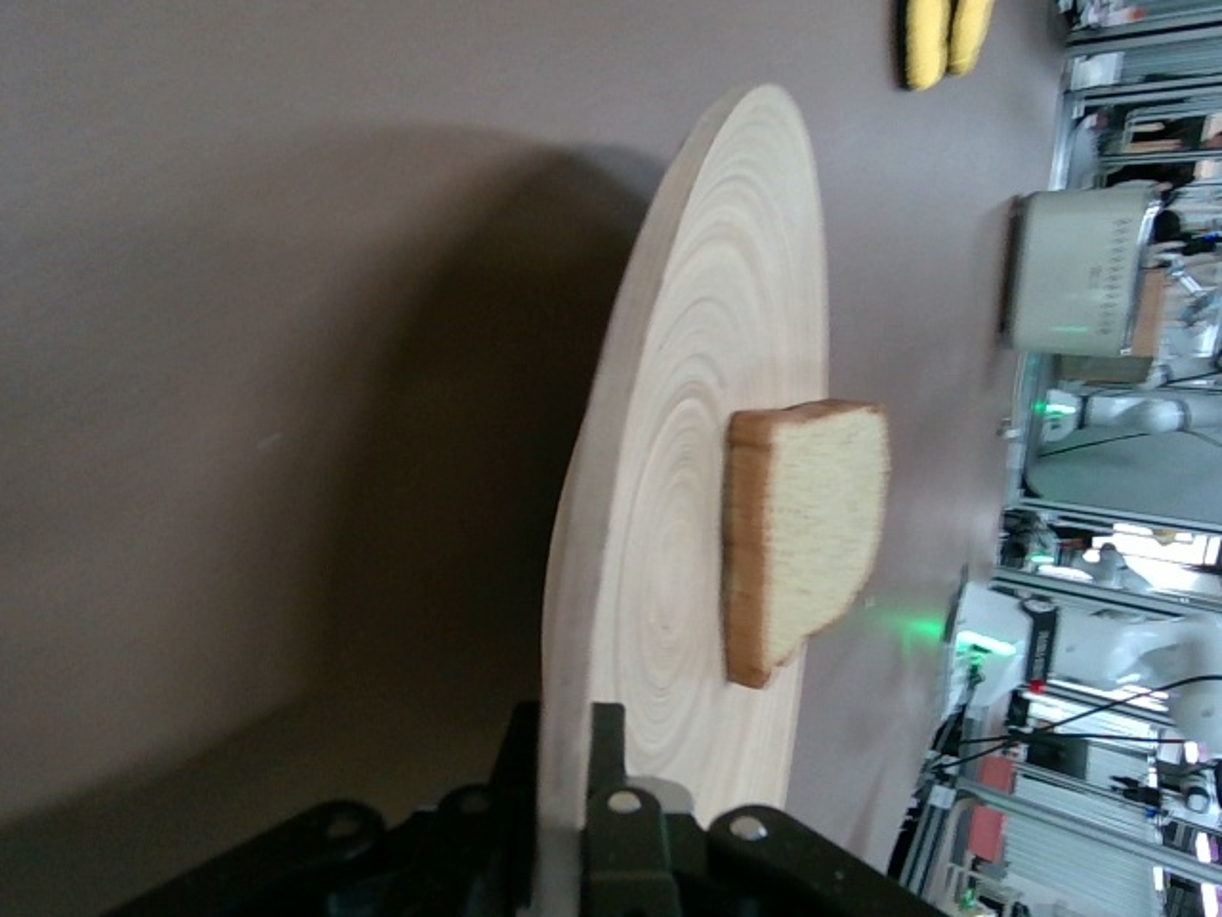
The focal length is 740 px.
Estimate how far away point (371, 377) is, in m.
0.167
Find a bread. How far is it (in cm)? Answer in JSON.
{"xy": [808, 467], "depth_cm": 26.4}
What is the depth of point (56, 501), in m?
0.118
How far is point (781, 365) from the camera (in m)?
0.279
